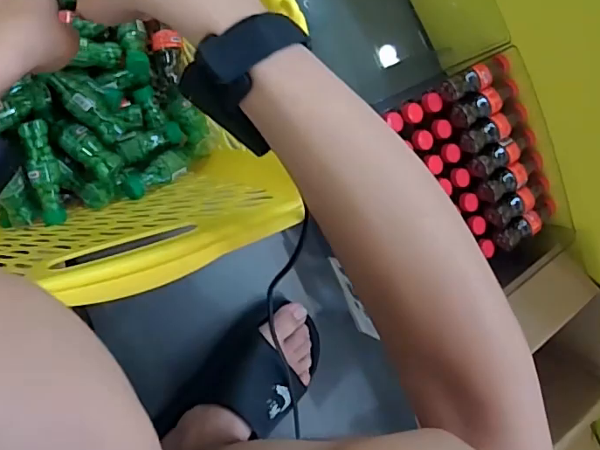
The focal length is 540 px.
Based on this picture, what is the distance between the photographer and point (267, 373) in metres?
0.569

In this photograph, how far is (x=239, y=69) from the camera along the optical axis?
249 mm

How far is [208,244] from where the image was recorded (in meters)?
0.350

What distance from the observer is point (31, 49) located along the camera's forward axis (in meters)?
0.285

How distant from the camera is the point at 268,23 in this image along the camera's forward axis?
0.858ft

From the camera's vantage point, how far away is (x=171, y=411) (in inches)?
22.33

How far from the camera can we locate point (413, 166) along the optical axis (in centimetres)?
25.9

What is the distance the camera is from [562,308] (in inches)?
22.65
